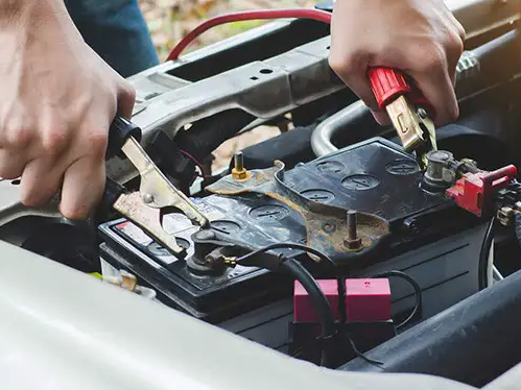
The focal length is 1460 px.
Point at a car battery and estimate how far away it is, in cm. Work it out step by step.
Pixel: (268, 219)
Endpoints: (105, 257), (481, 222)
Size in the image = √((481 − 105)² + (257 − 222)²) = 378 px
Real size ≈ 25.1 cm
Depth = focal length × real size ÷ size in the image = 1460 × 25.1 ÷ 378 = 96.9 cm
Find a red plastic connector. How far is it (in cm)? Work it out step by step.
Pixel: (356, 300)
Endpoints: (293, 303), (391, 298)
Size in the image = √((391 − 293)² + (303 − 298)²) = 98 px
Real size ≈ 6.0 cm
Depth = focal length × real size ÷ size in the image = 1460 × 6.0 ÷ 98 = 89.4 cm
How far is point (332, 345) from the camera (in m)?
0.902
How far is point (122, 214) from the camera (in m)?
0.970
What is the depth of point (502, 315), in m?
0.868
